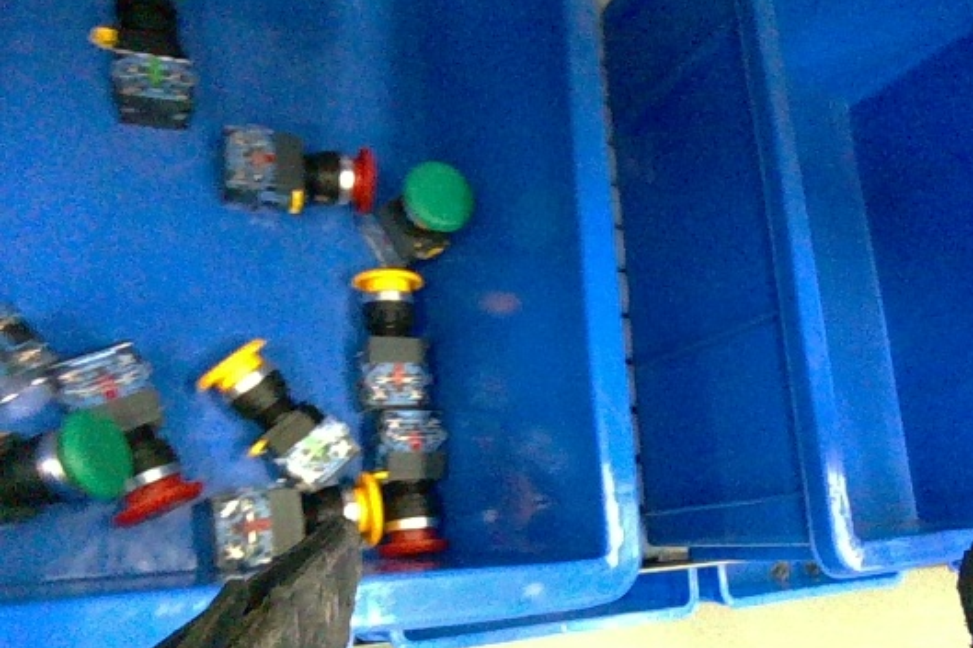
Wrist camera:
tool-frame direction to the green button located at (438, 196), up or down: down
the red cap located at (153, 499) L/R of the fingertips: left
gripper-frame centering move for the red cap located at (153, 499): 19.3 cm left, 12.7 cm down
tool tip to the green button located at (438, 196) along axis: 30.7 cm
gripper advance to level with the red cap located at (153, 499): 16.7 cm
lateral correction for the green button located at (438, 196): 8.7 cm left
